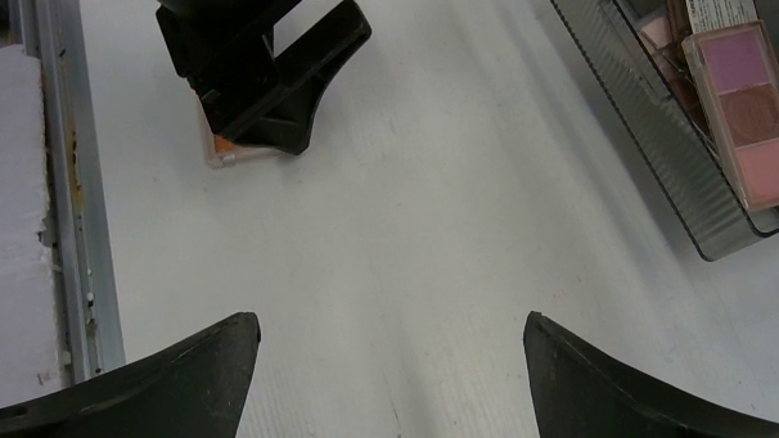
Q1. What's the spacing between the jaw tips and the pink three-pan palette at pixel [752, 123], in cm? Round it. Leave out the unit.
A1. 25

